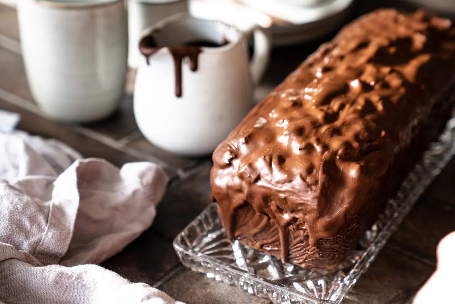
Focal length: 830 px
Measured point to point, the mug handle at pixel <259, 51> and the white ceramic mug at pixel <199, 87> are 0.080 meters apart.
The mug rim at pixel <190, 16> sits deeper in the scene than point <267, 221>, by 0.096 meters.
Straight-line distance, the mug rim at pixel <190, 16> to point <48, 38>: 0.097 meters.
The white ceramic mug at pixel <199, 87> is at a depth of 0.535 meters.
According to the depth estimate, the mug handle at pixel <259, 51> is 0.596 meters from the camera.
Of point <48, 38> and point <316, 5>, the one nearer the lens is point <48, 38>.
